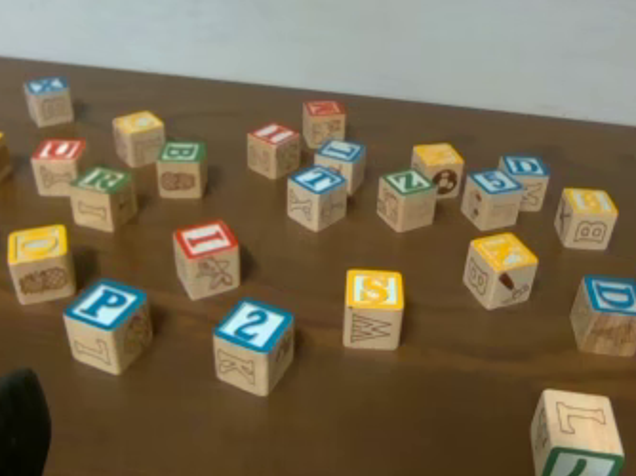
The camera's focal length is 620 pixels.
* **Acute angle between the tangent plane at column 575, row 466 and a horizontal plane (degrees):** 89
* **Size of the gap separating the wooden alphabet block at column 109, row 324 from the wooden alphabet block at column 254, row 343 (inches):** 1.5
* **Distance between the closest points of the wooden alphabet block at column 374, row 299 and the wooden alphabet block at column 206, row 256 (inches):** 2.5
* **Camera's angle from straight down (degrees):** 54
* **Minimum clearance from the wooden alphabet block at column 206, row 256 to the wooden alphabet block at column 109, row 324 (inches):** 1.4
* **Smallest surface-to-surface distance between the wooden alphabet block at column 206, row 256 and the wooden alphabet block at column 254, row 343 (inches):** 1.8
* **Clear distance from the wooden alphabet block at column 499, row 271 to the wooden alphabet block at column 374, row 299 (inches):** 2.1
